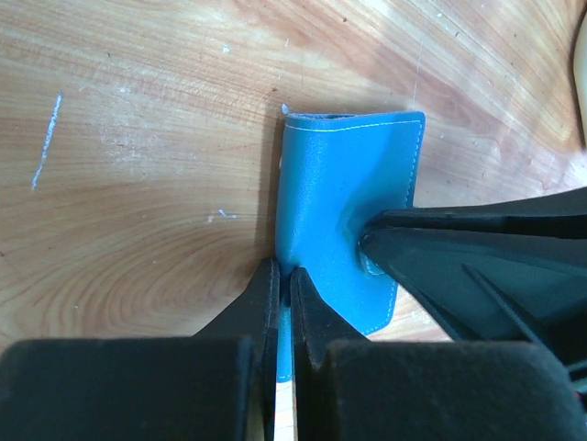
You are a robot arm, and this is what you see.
Q1. the card holder located at [339, 175] or the spot at [42, 207] nearer to camera
A1. the spot at [42, 207]

Q2. Could you check which is nearer to the camera, the spot at [572, 129] or the spot at [283, 271]?
A2. the spot at [283, 271]

Q3. What's the distance from my viewpoint to the spot at [355, 175]? Measure in inches.
A3. 5.8 in

Q4. From where this photo was taken, how far away is the spot at [119, 26]? Measure in inches.
A4. 3.7 in

Q5. the spot at [16, 178] vs the spot at [569, 272], which is further away
A5. the spot at [569, 272]

Q6. I'd like to know the distance between the spot at [16, 178] and the card holder located at [339, 175]. Measure in inches.
A6. 3.8 in

Q7. How much is the distance from the spot at [572, 129] to the spot at [283, 271]? Measure in inches.
A7. 12.5 in

